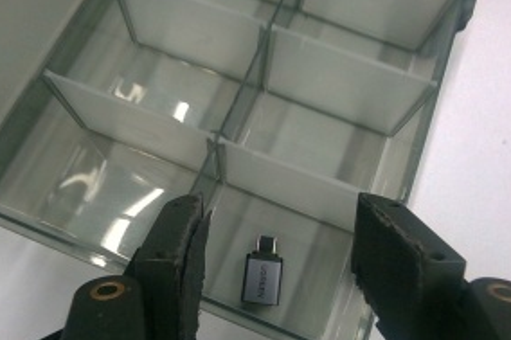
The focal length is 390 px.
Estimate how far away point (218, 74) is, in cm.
18.1
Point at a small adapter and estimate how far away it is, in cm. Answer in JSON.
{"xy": [261, 279], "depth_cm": 14.9}
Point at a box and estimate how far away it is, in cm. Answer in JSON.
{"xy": [333, 83], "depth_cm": 15.6}
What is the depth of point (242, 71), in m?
0.173
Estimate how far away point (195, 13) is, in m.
0.150
